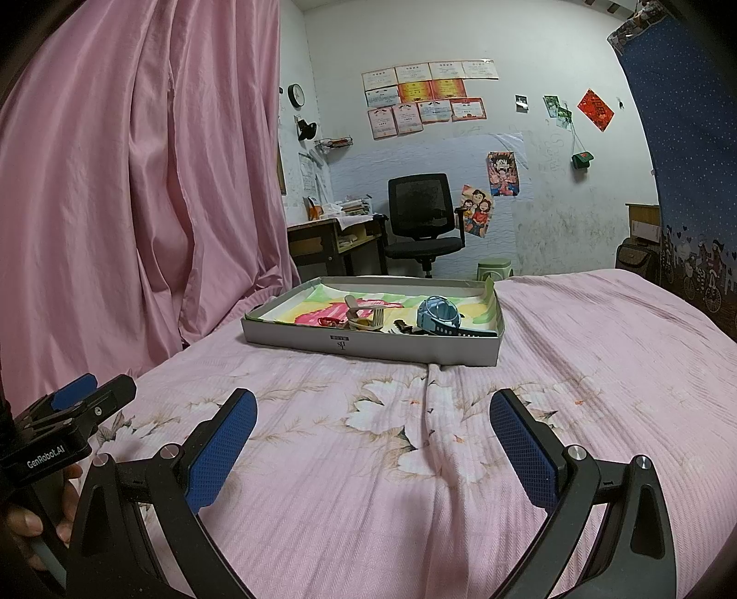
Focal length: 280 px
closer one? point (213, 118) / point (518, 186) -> point (213, 118)
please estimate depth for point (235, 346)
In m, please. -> approx. 0.37 meters
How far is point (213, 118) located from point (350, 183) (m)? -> approx. 1.50 meters
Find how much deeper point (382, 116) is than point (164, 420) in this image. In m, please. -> approx. 1.72 meters
